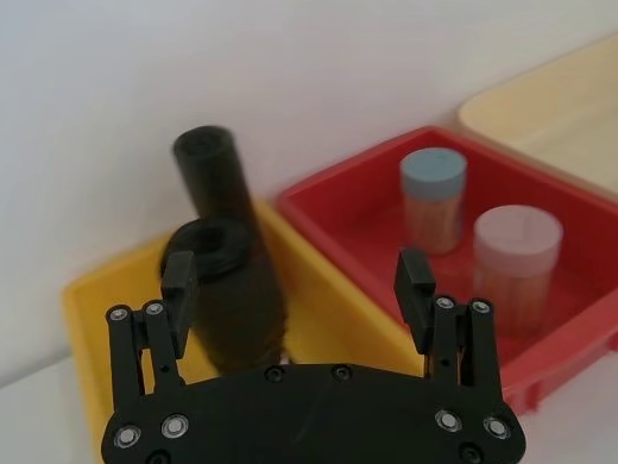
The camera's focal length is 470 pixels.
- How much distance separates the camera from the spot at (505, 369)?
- 25.4 cm
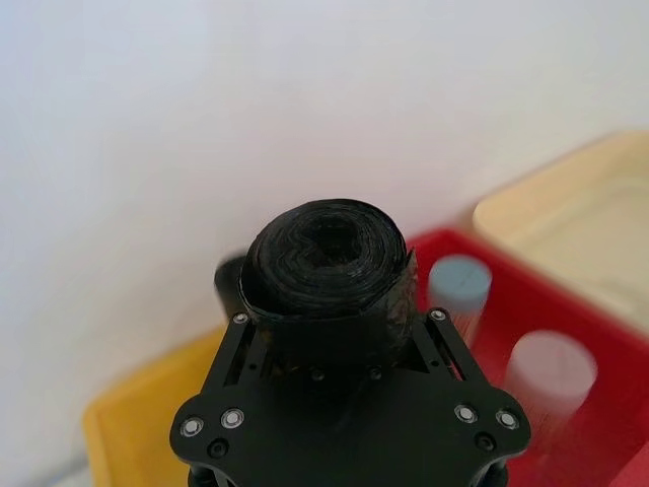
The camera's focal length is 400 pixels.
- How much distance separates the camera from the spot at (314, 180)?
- 31.9 cm
